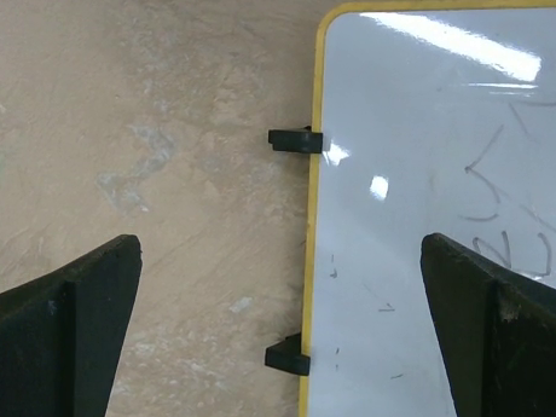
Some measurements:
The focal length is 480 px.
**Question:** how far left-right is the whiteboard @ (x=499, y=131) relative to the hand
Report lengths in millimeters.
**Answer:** 124 right

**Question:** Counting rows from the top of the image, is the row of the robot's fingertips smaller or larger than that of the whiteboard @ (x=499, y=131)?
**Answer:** larger

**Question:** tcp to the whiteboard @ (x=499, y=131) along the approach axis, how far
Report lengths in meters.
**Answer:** 0.113

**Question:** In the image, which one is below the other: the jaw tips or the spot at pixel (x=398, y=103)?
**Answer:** the jaw tips

